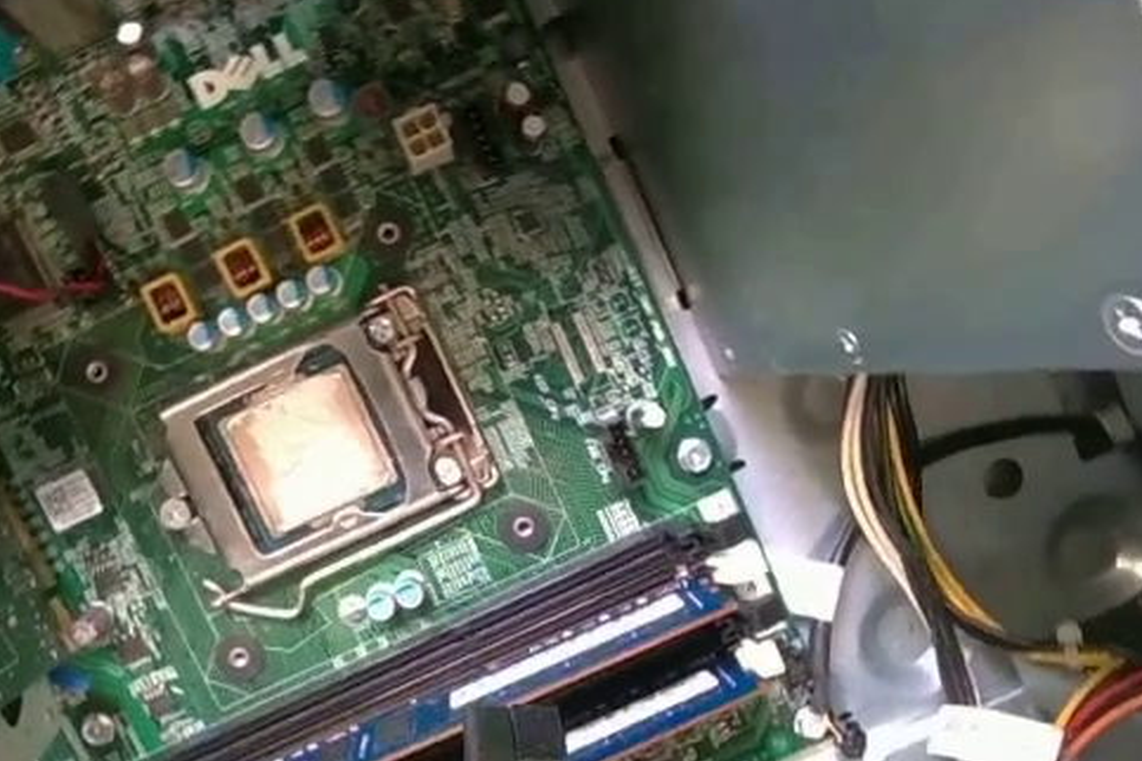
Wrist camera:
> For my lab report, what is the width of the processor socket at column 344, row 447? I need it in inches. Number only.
2.7
